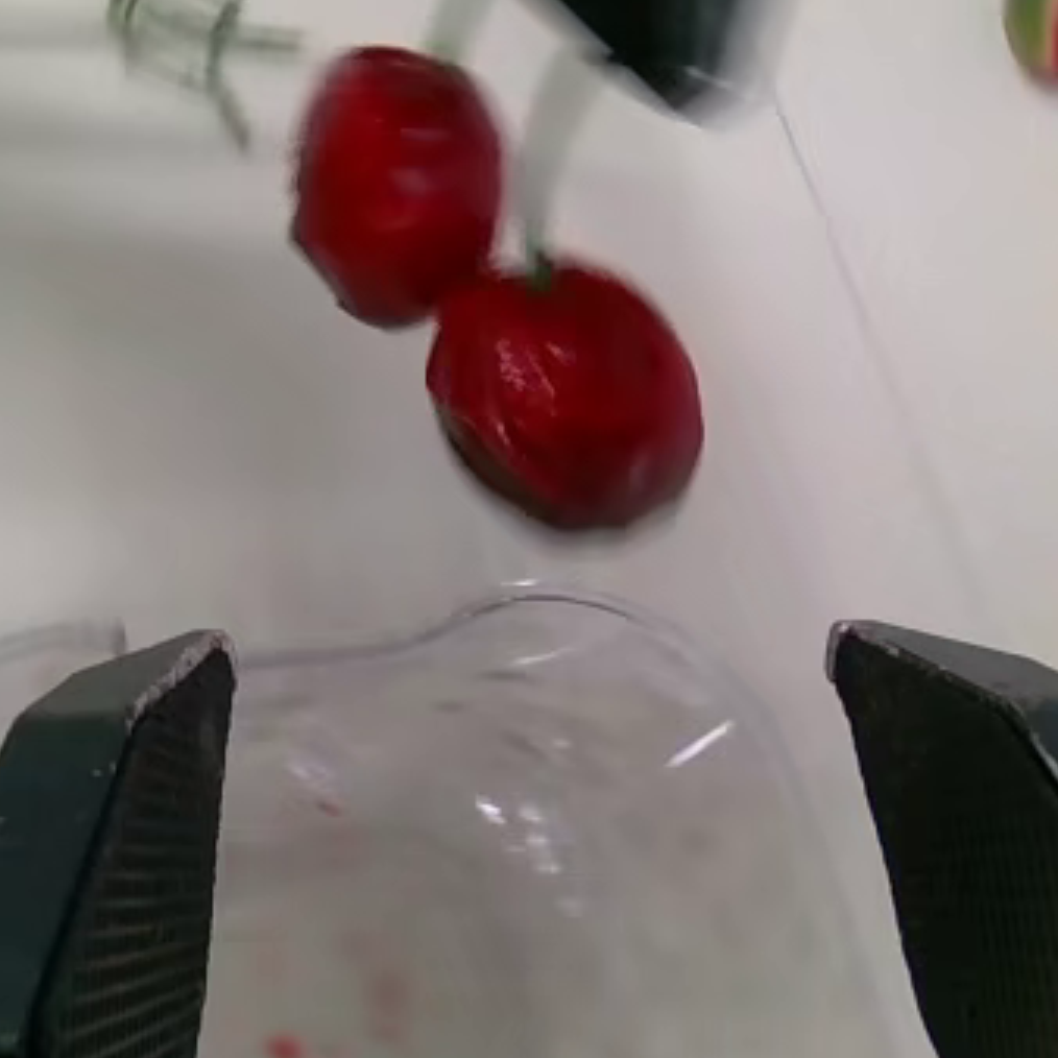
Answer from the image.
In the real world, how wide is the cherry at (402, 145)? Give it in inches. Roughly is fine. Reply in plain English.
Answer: Edge to edge, the cherry at (402, 145) spans 1 inch.
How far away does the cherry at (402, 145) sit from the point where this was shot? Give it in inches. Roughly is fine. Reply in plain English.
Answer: From where the picture was taken, the cherry at (402, 145) is about 5 inches away.
